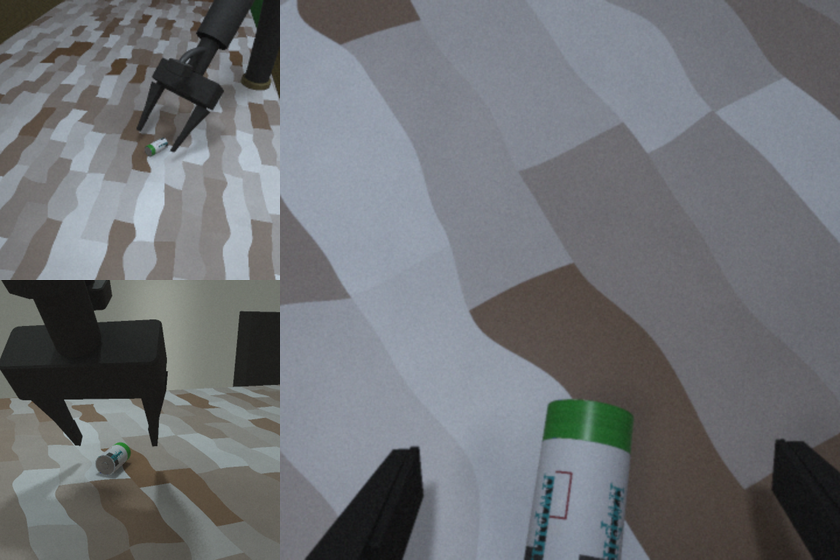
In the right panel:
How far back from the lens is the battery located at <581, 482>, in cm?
16.0 centimeters
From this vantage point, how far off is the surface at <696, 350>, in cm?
20.6 centimeters
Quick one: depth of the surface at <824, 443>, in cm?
19.6 centimeters
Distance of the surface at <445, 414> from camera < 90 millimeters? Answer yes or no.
no
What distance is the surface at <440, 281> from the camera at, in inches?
8.2 inches
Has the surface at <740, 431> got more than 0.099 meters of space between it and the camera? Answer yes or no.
yes
